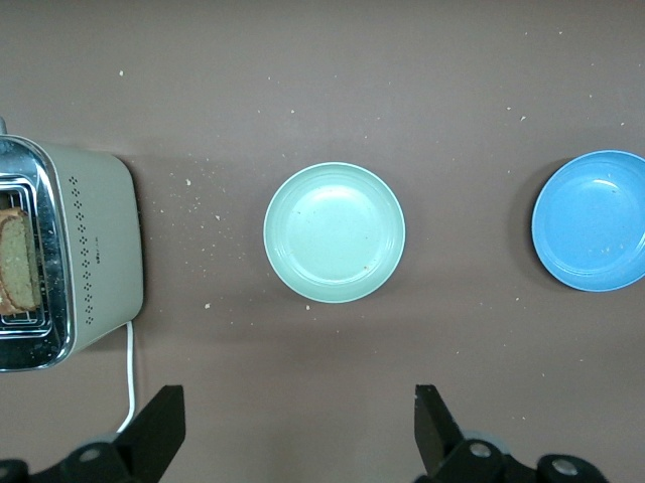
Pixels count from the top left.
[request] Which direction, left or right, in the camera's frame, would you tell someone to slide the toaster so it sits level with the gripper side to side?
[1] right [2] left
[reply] 1
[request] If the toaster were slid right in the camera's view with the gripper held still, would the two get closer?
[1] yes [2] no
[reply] 1
